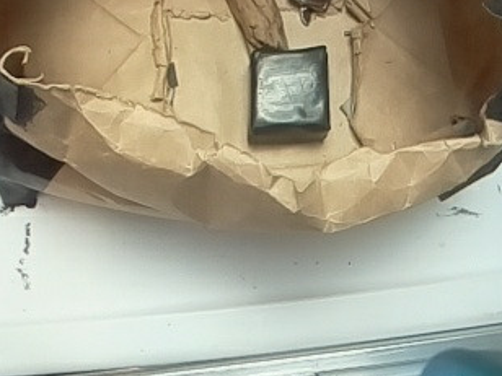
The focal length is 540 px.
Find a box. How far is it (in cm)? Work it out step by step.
Pixel: (289, 93)
Edge pixels: (286, 50), (290, 142)
Size in pixels = sqrt((290 - 286)^2 + (142 - 50)^2) = 92 px
True size: about 4.7 cm
Depth = focal length * true size / size in pixels = 540 * 4.7 / 92 = 27.6 cm
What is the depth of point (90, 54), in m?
0.300
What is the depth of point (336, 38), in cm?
29.5
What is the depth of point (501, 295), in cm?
28.9
